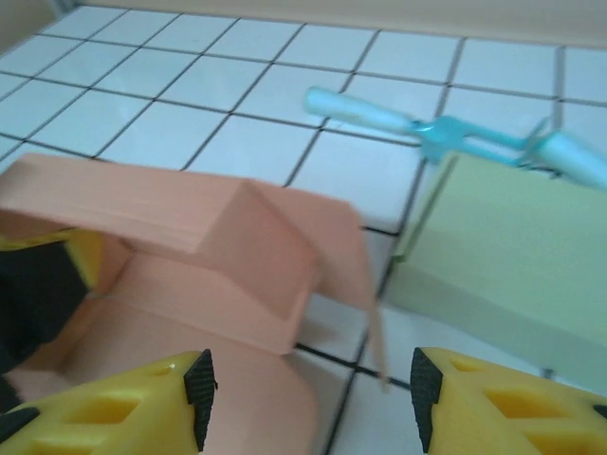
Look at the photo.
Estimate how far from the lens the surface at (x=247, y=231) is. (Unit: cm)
14.0 centimetres
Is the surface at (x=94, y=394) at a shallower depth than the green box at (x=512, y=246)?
yes
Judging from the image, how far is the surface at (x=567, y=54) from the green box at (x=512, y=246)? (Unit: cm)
30.8 centimetres
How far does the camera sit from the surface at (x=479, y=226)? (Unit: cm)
21.9 centimetres
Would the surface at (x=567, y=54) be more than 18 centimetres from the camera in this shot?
yes
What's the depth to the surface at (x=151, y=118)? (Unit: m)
0.395 metres
